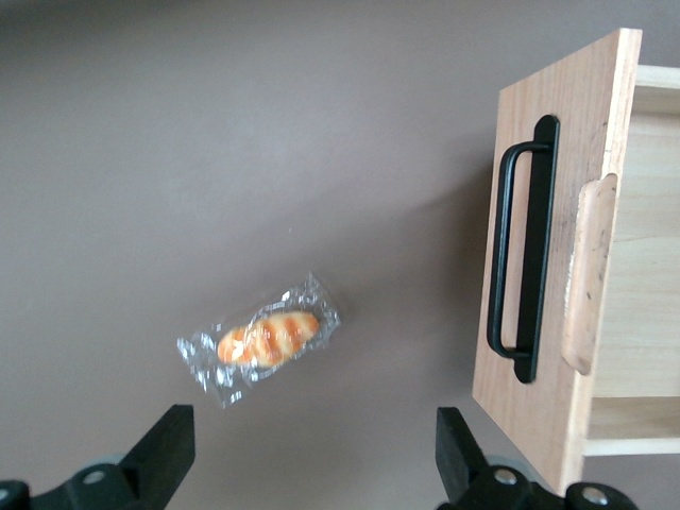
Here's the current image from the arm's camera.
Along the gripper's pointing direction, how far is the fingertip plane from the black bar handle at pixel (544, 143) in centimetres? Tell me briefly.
Still 15.8 cm.
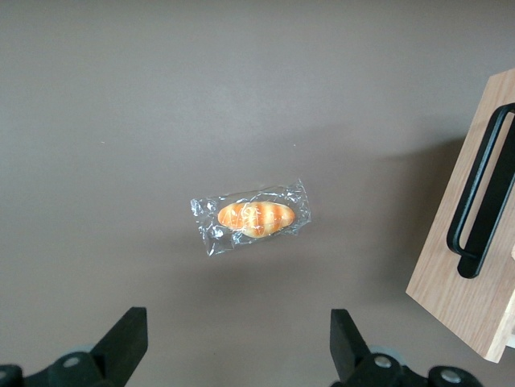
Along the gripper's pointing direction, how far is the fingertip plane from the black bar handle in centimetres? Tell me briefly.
Still 15.6 cm.
